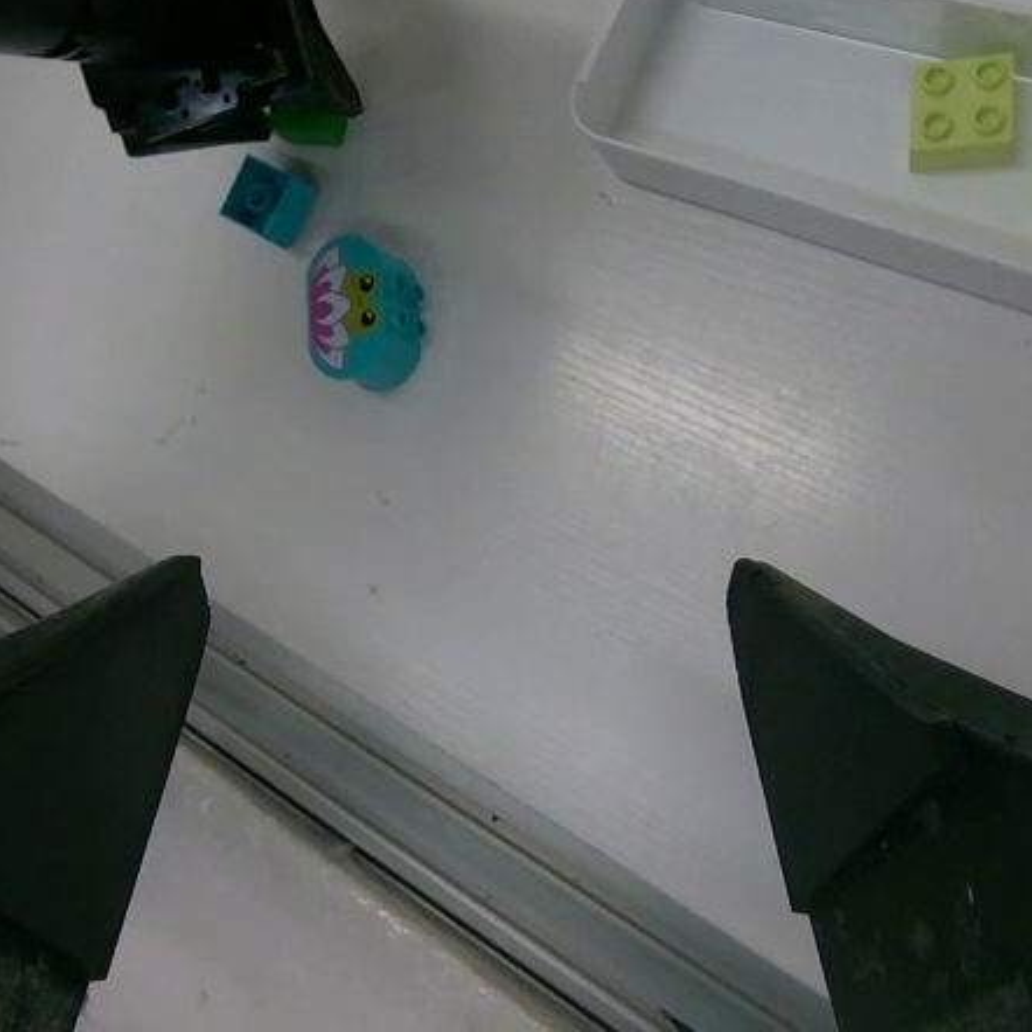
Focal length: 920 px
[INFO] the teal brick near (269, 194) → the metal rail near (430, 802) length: 28 cm
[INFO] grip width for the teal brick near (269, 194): 4 cm
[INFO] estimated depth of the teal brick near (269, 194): 42 cm
